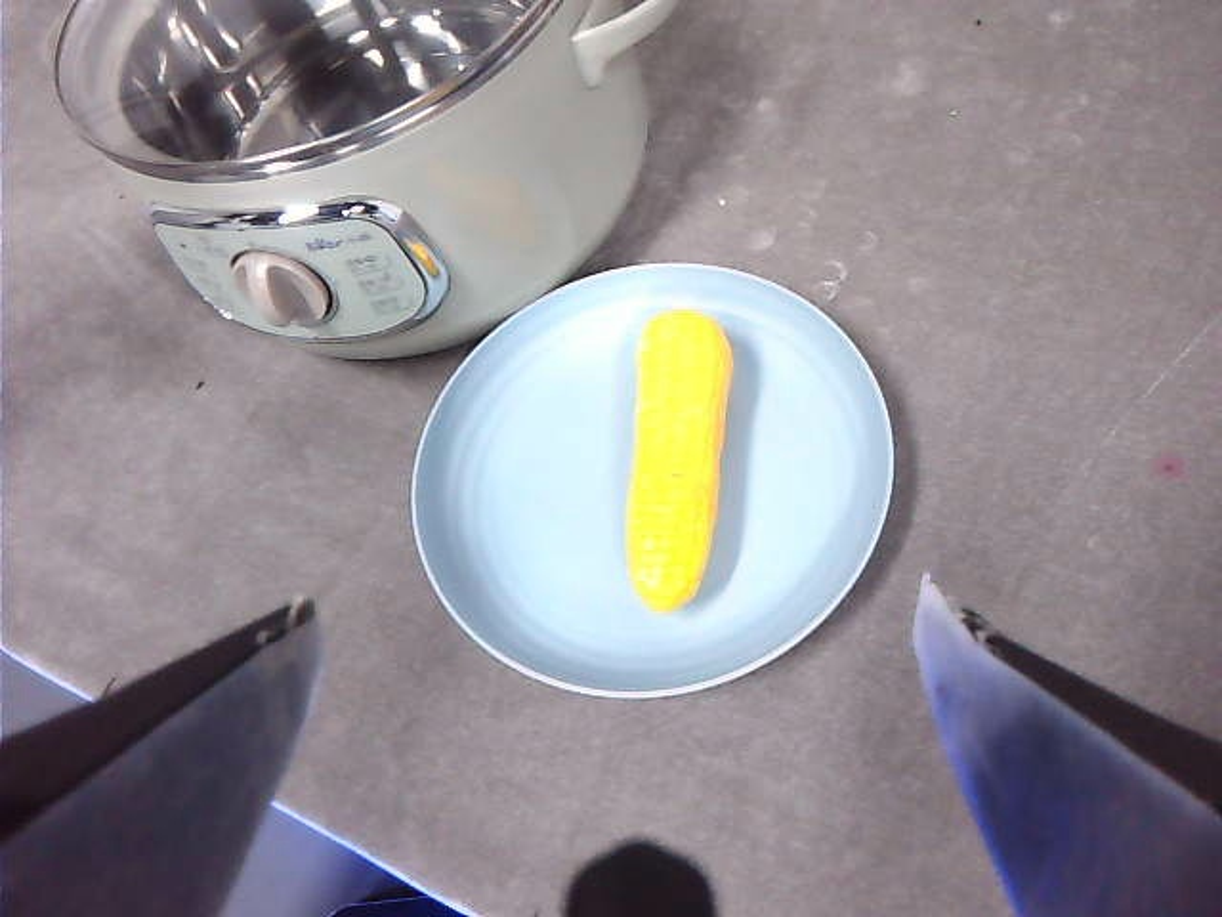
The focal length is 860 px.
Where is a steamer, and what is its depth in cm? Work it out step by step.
Location: (476, 211)
Endpoints: (130, 180), (636, 180)
Apparent size = 636 - 130 = 506 px
Physical size ≈ 21.6 cm
Distance = focal length · physical size / apparent size = 860 · 21.6 / 506 = 36.7 cm
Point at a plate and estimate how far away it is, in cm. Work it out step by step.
Location: (516, 495)
Endpoints: (411, 481), (892, 481)
Apparent size = 892 - 411 = 481 px
Physical size ≈ 19.9 cm
Distance = focal length · physical size / apparent size = 860 · 19.9 / 481 = 35.6 cm
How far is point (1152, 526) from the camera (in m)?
0.323
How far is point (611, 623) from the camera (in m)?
0.341
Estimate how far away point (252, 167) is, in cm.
31.8
